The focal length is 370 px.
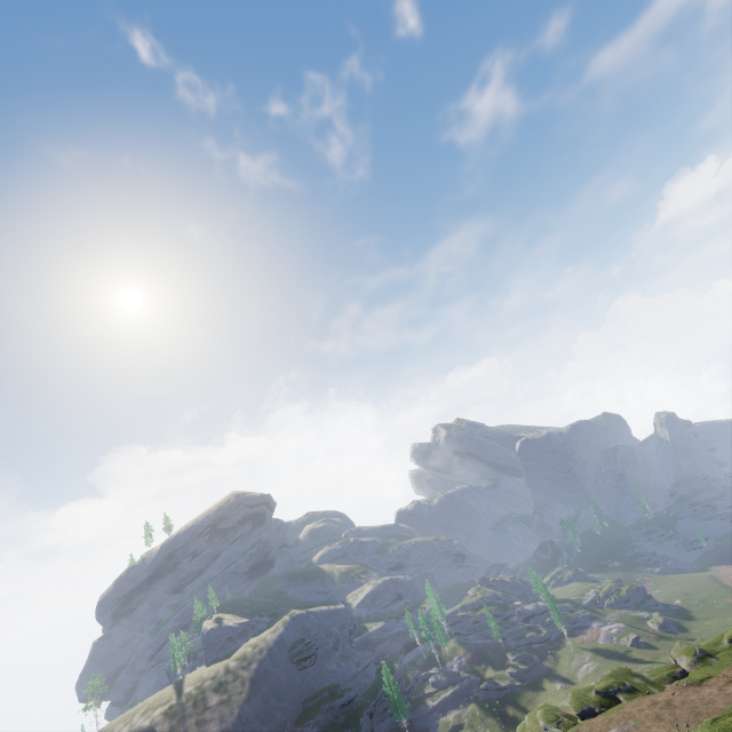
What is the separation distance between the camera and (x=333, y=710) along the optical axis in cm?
7925

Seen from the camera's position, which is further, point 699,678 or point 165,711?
point 165,711

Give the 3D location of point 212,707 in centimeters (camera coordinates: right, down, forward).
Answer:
(-3273, 7264, 7788)

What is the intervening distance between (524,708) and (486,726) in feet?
29.2

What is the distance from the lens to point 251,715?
77.1 metres

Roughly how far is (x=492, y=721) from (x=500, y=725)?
1908 mm

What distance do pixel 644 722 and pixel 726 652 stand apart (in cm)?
1879

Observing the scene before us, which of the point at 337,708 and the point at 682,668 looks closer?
the point at 682,668

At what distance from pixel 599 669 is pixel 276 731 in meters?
69.5

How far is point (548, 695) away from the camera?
7788 centimetres

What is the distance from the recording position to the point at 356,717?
255 ft

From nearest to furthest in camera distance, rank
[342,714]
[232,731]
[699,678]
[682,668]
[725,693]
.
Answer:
[725,693] < [699,678] < [682,668] < [232,731] < [342,714]

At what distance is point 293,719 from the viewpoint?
7944cm

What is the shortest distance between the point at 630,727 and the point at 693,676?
45.0 ft

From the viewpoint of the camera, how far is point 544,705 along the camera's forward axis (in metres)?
46.4

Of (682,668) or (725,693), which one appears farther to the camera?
(682,668)

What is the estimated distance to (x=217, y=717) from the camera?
7588cm

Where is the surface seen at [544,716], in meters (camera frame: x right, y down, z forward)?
(21.56, 42.23, 44.09)

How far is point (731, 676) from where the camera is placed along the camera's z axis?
42.2 m

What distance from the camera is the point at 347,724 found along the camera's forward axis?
77.1 m

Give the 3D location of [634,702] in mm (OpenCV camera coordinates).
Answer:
(30137, 37848, 41125)

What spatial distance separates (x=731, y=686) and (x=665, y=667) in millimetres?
8011

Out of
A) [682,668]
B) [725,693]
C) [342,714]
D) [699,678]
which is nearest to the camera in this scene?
[725,693]
